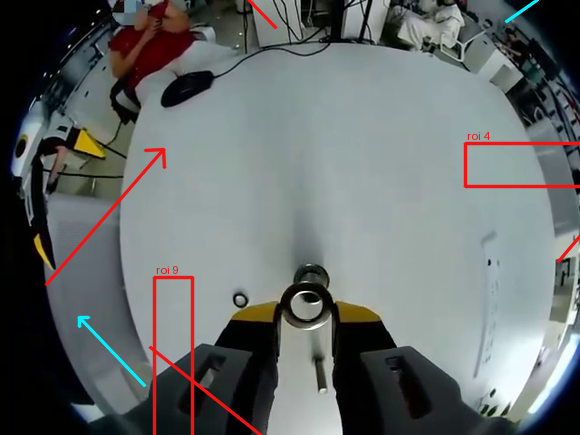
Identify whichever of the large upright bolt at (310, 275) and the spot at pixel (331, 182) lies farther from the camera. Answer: the spot at pixel (331, 182)
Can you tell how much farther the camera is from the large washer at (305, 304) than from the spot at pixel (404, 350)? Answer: approx. 14.1 centimeters
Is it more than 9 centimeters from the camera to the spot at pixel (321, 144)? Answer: yes
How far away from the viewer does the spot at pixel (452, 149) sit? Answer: approx. 21.9 centimeters
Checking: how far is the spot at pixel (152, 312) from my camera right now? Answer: approx. 19.9 centimeters
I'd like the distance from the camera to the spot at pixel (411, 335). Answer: approx. 18.1 centimeters
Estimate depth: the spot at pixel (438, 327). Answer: approx. 18.0 centimeters
